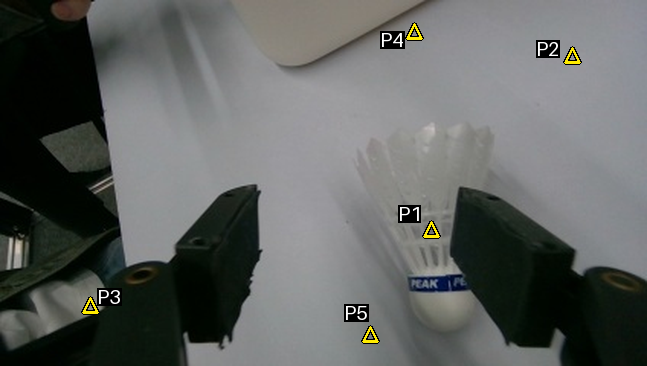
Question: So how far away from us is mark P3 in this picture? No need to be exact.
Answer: 0.30 m

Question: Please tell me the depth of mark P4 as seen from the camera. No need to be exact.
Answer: 0.24 m

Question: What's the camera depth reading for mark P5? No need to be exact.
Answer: 0.15 m

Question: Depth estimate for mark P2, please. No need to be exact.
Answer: 0.19 m

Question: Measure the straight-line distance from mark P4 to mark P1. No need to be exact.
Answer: 0.17 m

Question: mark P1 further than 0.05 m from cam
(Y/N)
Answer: Y

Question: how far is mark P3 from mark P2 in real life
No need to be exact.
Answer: 0.42 m

